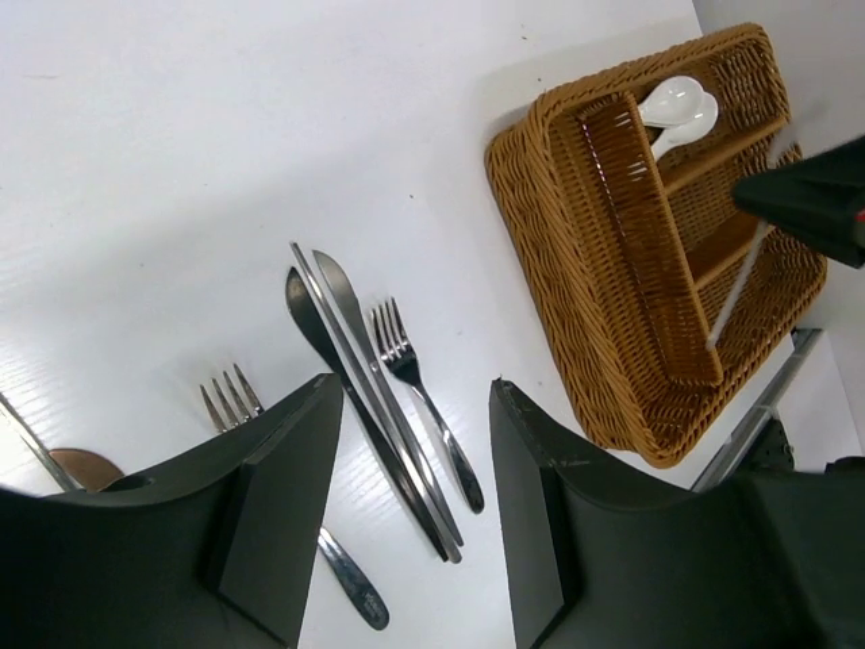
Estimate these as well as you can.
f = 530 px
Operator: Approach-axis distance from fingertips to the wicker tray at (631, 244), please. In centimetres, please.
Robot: It's 26.7 centimetres.
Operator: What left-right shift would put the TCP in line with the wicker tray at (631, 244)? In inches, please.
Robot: About 6.9 inches to the right.
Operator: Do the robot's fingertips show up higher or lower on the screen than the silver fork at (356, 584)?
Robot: In the image, the robot's fingertips appear higher than the silver fork at (356, 584).
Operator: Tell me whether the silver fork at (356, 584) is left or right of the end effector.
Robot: The answer is left.
